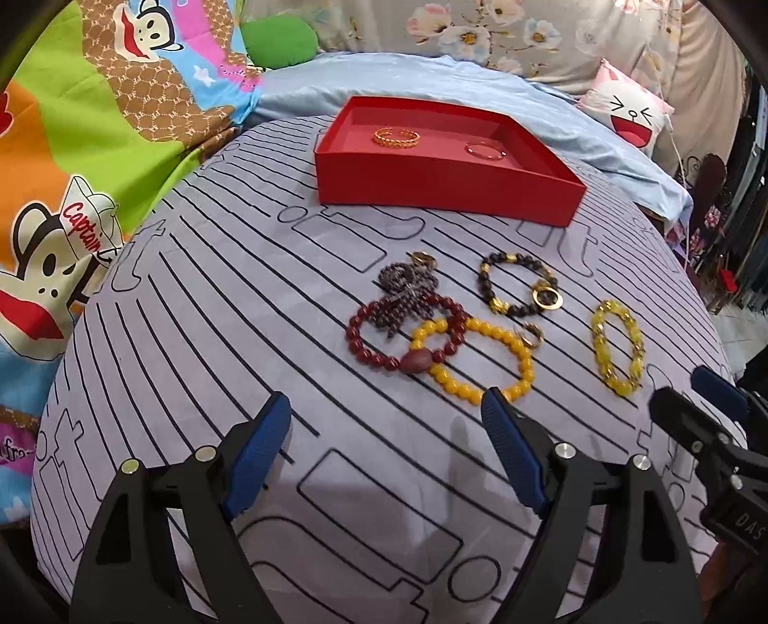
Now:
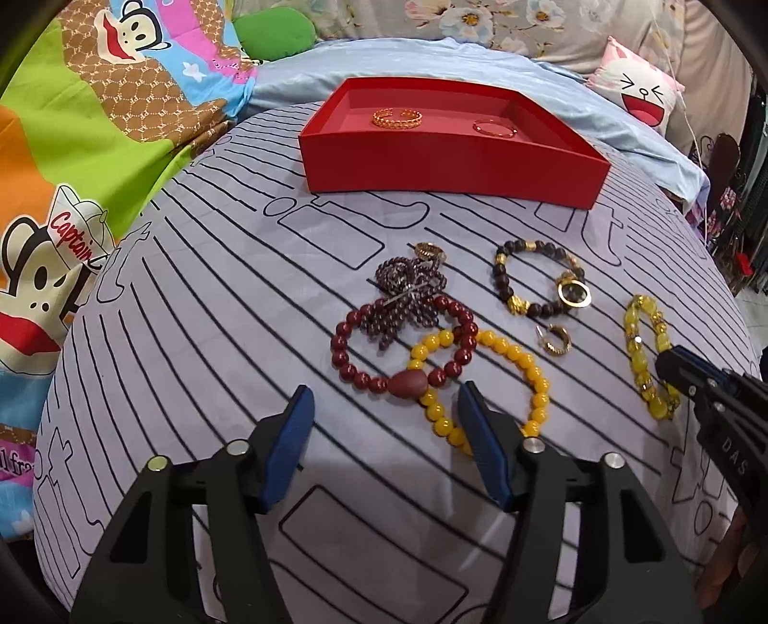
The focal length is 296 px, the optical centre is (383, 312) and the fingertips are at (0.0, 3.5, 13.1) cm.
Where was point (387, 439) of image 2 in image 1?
[393, 411]
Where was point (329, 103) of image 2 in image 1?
[337, 121]
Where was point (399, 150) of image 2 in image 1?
[401, 172]
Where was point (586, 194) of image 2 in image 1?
[563, 214]
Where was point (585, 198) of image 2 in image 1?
[562, 218]
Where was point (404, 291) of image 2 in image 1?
[406, 290]
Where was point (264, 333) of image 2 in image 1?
[283, 323]
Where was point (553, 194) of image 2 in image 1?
[533, 213]
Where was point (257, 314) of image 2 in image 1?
[276, 306]
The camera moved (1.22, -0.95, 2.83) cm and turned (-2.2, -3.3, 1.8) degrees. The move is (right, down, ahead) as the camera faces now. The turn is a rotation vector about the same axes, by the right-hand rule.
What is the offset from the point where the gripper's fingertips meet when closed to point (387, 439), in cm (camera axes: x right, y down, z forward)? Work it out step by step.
In image 1: (393, 411)
Lens distortion: too large to triangulate
Estimated depth ≈ 11.2 cm
Right of the camera ≈ 0.2 cm
Down from the camera ≈ 5.2 cm
From the fingertips = (right, down, depth) - fingertips = (0.2, 5.2, 11.2) - (0.0, 3.5, 13.1) = (0.2, 1.7, -1.9) cm
Between the fingers? maybe
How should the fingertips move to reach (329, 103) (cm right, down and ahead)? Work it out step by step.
In image 1: (337, 121)
Lens distortion: too large to triangulate
Estimated depth ≈ 23.2 cm
Right of the camera ≈ -5.3 cm
Down from the camera ≈ -20.3 cm
From the fingertips = (right, down, depth) - fingertips = (-5.3, -20.3, 23.2) - (0.0, 3.5, 13.1) = (-5.3, -23.8, 10.1) cm
Between the fingers? no
